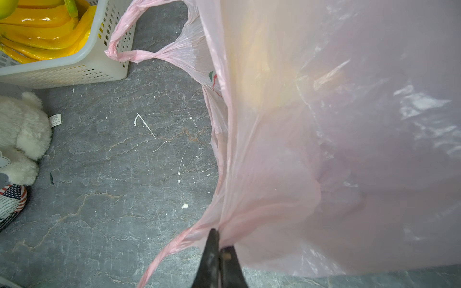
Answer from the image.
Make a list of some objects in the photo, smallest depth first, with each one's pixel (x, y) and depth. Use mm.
white plastic basket: [91, 64], 259 mm
yellow toy banana: [38, 54], 328 mm
yellow toy banana: [57, 16], 340 mm
yellow toy banana: [62, 37], 349 mm

